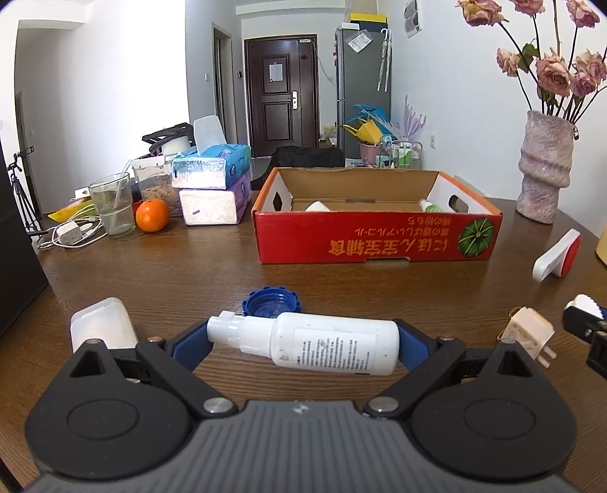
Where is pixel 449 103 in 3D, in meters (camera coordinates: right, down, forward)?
(0.880, -0.891, 1.354)

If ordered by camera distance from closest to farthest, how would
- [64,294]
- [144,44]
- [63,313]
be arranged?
[63,313] → [64,294] → [144,44]

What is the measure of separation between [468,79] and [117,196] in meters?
1.578

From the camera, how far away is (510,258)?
34.9cm

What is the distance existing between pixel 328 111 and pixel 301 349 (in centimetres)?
474.7

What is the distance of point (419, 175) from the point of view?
20.17 inches

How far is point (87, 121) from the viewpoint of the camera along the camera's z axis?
2.289 meters

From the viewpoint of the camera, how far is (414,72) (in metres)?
1.822

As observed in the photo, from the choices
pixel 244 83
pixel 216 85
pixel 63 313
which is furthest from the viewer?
pixel 244 83

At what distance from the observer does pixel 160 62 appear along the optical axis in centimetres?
203.2

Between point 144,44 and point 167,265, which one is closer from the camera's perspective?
point 167,265

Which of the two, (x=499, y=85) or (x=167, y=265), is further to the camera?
(x=499, y=85)

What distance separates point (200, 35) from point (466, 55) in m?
2.663

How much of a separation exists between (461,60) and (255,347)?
5.611ft

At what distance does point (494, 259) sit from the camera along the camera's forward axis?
0.350 meters

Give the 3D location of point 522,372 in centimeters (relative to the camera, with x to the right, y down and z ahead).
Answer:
(7.6, 4.1, 6.9)

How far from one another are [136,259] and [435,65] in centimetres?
197.6

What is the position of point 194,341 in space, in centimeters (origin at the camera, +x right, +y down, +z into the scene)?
(-4.8, 3.9, 11.5)

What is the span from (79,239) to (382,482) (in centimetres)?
62.6

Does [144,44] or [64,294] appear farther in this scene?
[144,44]

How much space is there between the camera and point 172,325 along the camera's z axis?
0.264 meters

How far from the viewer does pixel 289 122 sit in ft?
14.287

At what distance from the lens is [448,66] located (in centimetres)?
125.6
